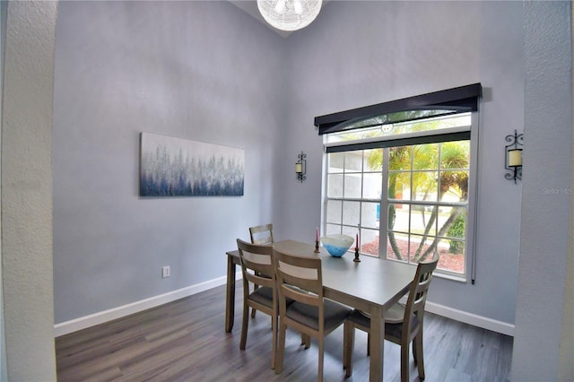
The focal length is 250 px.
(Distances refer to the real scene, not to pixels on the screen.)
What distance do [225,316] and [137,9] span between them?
330cm

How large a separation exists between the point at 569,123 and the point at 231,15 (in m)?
3.84

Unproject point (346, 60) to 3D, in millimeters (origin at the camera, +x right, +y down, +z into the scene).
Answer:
(847, -1853, 3531)

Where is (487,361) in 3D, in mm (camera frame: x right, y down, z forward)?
(1592, 1357, 1975)

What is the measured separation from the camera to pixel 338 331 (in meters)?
2.35

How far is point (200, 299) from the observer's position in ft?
9.81

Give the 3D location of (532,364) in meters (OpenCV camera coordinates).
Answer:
(0.87, 0.61, 0.88)

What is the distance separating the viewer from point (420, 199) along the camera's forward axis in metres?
2.97

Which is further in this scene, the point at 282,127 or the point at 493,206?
the point at 282,127

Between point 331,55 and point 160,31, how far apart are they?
2287 millimetres

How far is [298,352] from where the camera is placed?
2033 millimetres

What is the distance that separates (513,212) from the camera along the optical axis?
92.0 inches

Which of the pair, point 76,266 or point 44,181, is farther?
point 76,266

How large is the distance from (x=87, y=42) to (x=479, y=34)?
380 cm

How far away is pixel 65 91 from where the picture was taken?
2.19 m

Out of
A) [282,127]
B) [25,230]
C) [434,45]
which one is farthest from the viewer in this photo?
[282,127]

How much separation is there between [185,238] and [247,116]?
1.93 meters

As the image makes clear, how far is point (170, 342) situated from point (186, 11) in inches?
141

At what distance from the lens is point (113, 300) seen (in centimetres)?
251

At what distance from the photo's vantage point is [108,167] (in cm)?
246

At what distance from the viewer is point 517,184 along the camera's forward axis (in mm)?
2326

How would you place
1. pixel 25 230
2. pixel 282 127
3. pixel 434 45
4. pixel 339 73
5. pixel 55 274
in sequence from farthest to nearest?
pixel 282 127 > pixel 339 73 > pixel 434 45 > pixel 55 274 > pixel 25 230

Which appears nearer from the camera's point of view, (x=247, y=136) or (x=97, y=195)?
(x=97, y=195)
